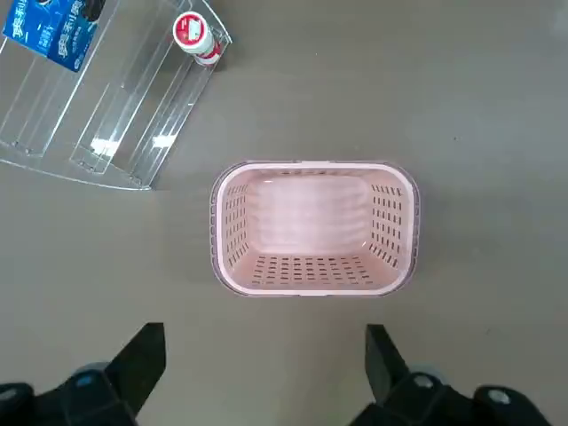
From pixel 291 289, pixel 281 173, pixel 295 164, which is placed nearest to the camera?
pixel 295 164

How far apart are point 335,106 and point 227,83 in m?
0.203

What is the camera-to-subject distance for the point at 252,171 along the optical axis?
516mm

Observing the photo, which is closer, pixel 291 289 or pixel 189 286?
pixel 291 289

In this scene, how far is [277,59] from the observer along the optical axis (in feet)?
2.062

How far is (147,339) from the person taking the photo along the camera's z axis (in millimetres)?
124

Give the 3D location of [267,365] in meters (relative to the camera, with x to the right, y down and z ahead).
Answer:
(-0.037, 0.306, 0.714)

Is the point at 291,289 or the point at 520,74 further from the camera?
the point at 520,74

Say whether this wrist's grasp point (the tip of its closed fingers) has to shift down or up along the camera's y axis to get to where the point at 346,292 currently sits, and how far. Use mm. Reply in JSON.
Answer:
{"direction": "down", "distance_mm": 60}

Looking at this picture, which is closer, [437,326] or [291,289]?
[291,289]

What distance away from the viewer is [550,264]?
0.679 metres

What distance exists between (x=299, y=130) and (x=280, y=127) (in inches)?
1.40

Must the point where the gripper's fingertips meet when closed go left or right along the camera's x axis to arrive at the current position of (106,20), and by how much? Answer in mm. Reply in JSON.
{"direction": "left", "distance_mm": 232}

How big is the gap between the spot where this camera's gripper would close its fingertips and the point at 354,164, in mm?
369

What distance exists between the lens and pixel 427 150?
64.9 centimetres

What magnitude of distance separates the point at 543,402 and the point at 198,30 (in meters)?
0.971

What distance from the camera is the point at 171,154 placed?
0.655m

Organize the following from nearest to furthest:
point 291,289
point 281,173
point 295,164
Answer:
point 295,164 → point 291,289 → point 281,173

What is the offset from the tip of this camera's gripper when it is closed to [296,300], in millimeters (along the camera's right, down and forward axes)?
(31, 115, 538)

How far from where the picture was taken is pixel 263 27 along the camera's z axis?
2.036 ft

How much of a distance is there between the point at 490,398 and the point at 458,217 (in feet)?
2.119

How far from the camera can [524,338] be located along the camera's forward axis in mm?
701

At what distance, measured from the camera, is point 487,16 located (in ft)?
2.017

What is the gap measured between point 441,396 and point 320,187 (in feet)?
1.884

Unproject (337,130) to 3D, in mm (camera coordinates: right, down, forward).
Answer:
(98, -165, 646)

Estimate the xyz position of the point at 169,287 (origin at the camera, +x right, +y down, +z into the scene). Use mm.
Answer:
(-233, 139, 692)

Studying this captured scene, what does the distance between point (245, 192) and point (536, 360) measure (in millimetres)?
690
